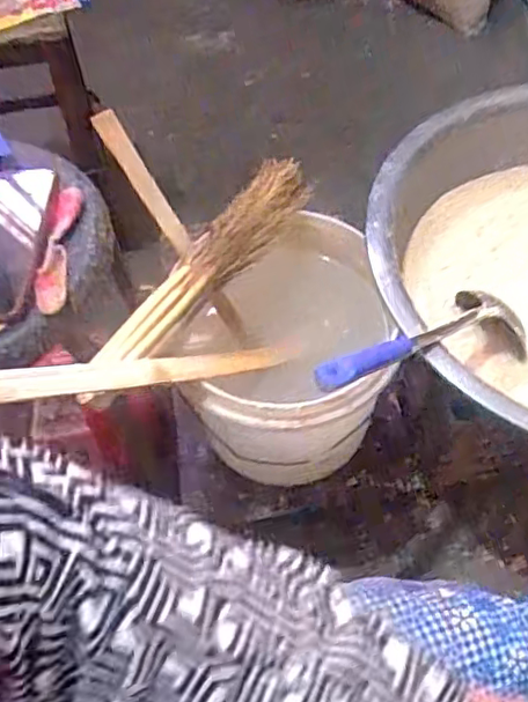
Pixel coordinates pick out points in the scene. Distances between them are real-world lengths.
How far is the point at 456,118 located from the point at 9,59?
25.07 inches

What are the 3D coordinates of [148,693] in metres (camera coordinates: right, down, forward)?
(-0.043, 0.130, 0.273)

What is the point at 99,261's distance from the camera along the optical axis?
0.676 metres

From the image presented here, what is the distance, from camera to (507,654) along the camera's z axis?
436 mm

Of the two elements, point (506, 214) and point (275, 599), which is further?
point (506, 214)

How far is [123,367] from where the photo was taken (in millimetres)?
602

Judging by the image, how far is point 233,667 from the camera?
269 mm

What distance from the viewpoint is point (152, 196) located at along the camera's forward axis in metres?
0.762

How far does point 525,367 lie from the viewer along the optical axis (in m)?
0.763

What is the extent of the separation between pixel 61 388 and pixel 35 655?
315 millimetres

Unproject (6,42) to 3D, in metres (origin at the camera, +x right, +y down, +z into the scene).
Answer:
(-0.349, -0.423, 0.960)

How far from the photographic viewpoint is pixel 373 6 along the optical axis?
1.592 meters

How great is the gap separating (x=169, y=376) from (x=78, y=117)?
2.312 ft

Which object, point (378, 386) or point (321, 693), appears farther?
point (378, 386)

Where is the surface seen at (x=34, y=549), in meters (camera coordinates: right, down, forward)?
(-0.078, 0.068, 0.250)

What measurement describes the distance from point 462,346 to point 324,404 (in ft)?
0.720

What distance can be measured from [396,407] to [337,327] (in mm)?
191

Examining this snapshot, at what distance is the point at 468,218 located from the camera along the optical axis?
824mm

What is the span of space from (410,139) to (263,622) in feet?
2.239

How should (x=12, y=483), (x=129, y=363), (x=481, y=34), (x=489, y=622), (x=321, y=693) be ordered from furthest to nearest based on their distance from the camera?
(x=481, y=34) → (x=129, y=363) → (x=489, y=622) → (x=321, y=693) → (x=12, y=483)

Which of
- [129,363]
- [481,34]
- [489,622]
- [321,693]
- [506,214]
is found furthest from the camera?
[481,34]

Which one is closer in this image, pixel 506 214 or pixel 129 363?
pixel 129 363

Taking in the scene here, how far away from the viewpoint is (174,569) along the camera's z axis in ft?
0.904
